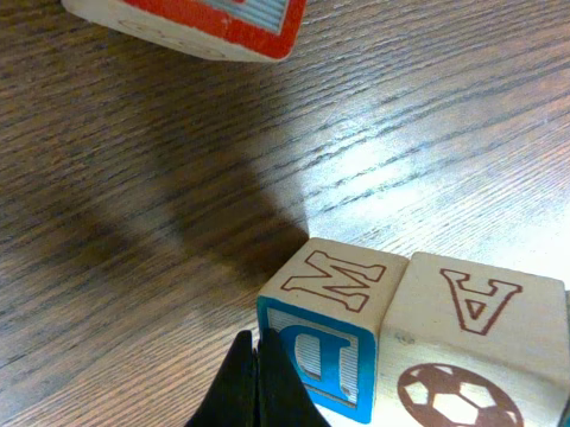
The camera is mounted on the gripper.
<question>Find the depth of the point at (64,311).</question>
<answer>The z-distance from the camera to the point at (64,311) is 8.4 centimeters.</answer>
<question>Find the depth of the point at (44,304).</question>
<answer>The z-distance from the camera to the point at (44,304) is 8.1 centimeters.</answer>
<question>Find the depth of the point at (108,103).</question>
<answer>The z-distance from the camera to the point at (108,103) is 7.5 centimeters.</answer>
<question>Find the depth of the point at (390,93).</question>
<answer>The z-distance from the camera to the point at (390,93) is 11.4 centimeters.</answer>
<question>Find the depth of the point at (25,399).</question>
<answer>The z-distance from the camera to the point at (25,399) is 8.6 centimeters.</answer>
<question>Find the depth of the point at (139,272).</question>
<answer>The z-distance from the camera to the point at (139,272) is 9.1 centimeters.</answer>
